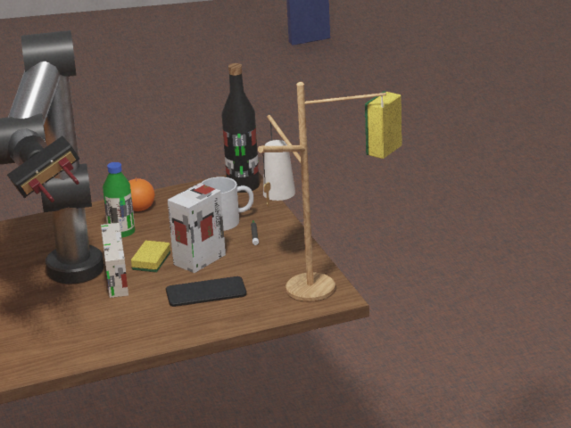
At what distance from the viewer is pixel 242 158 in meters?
3.777

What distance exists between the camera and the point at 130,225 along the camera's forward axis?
3653mm

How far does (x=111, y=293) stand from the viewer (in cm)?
341.9

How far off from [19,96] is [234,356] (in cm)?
135.3

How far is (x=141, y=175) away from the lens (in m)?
5.422

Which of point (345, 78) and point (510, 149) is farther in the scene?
point (345, 78)

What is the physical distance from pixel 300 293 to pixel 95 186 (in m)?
2.109

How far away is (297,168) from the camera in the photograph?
540.5cm

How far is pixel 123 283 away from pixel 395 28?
3.255 metres

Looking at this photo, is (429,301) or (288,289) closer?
(288,289)

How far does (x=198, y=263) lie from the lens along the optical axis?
349.8cm

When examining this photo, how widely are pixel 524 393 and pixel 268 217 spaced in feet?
3.040

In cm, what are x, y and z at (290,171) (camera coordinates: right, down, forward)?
(1.0, -8.7, 340.4)

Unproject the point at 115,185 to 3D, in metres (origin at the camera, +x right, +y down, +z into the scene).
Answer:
(-0.370, -0.063, 3.601)

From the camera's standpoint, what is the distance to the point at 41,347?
3266mm

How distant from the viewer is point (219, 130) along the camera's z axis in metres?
5.700

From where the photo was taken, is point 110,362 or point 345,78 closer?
point 110,362

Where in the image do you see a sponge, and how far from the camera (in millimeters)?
(383, 125), 3222 millimeters

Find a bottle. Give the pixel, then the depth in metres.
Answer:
[240, 134], 3.749 metres
